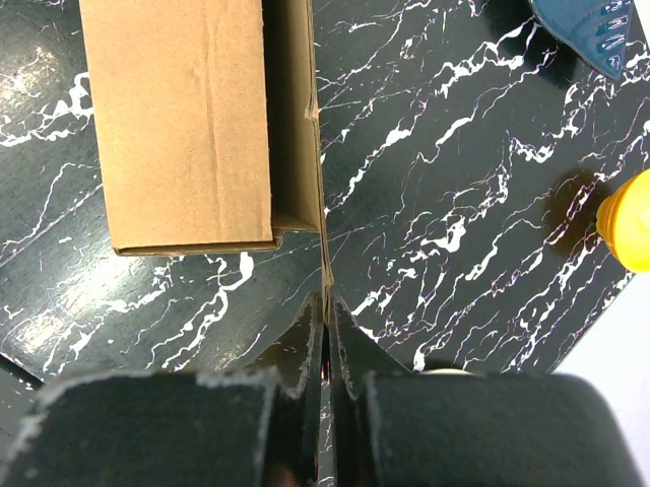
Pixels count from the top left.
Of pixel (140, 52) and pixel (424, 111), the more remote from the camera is pixel (424, 111).
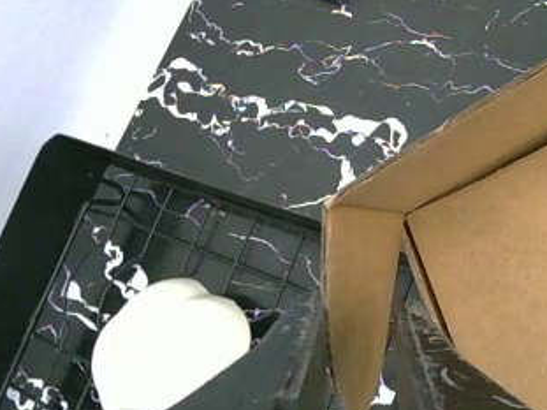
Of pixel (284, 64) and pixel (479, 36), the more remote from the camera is pixel (284, 64).
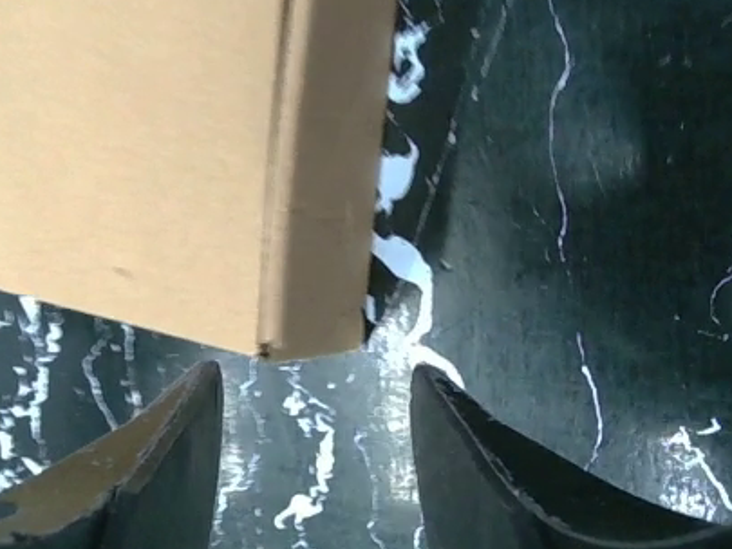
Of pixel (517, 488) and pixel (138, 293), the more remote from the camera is pixel (138, 293).
